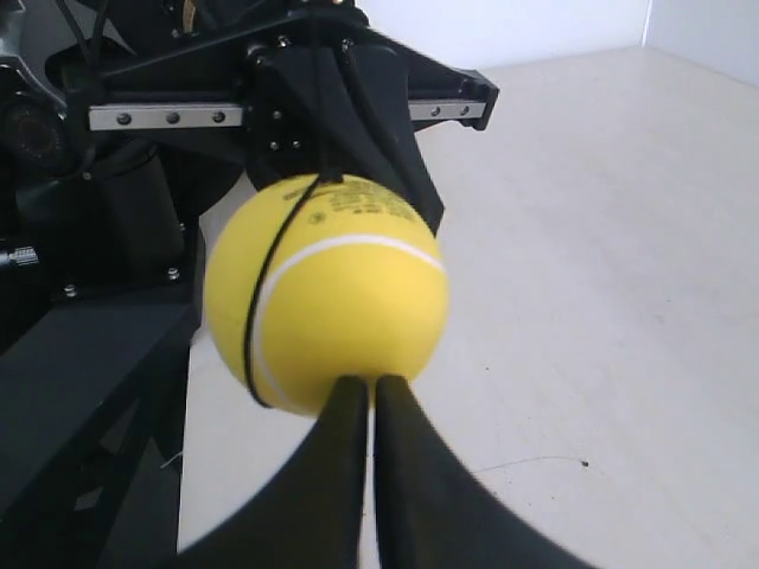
Question: Point to a ball, then give the depth in inches. Not visible? Then just say not visible.
Answer: (326, 298), 4.5 inches

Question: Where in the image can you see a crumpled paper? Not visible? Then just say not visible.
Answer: not visible

